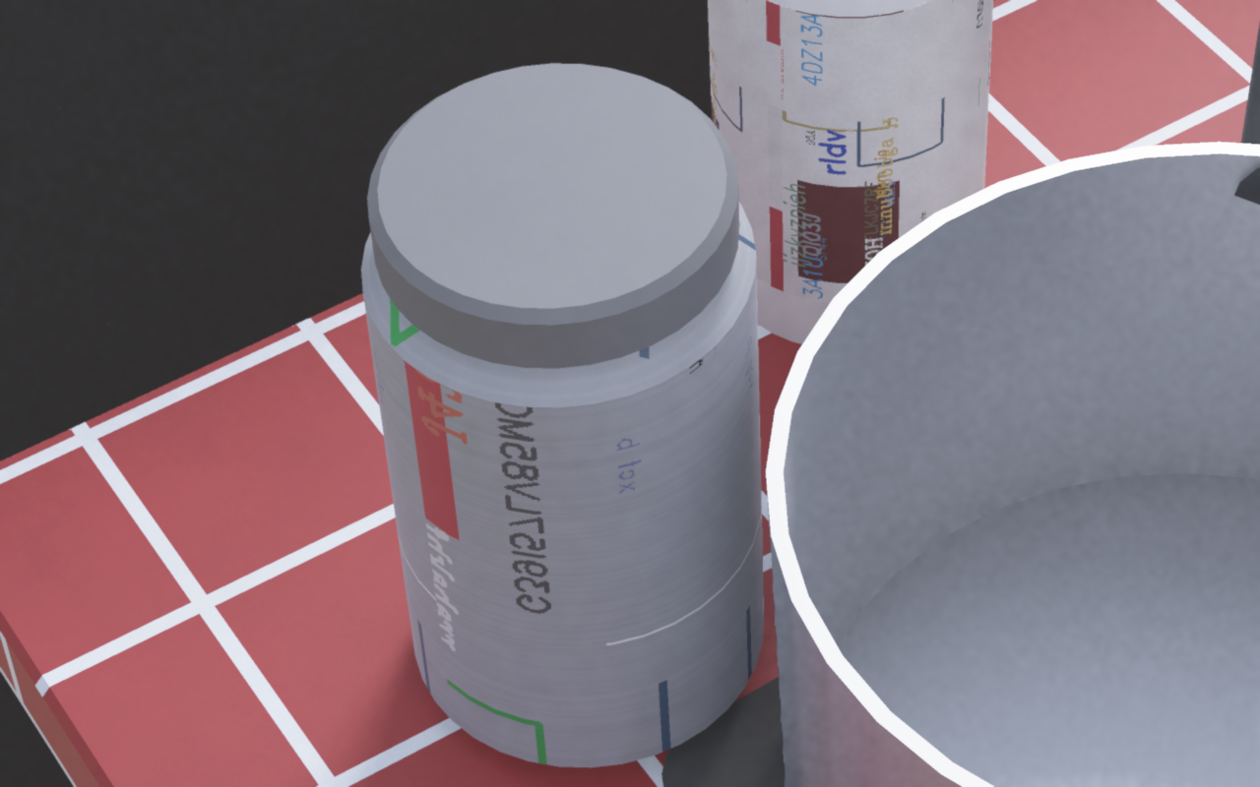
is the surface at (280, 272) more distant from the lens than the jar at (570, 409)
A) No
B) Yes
B
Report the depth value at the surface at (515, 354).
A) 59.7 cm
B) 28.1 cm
A
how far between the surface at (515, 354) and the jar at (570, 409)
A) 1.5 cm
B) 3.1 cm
A
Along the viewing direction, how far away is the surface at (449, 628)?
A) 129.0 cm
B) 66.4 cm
B
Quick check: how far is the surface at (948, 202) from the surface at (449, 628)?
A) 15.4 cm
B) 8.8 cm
A
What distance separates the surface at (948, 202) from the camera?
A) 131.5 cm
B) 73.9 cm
B
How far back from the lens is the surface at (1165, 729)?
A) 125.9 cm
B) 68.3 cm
B
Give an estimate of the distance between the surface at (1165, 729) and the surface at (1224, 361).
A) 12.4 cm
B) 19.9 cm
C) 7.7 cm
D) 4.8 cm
C
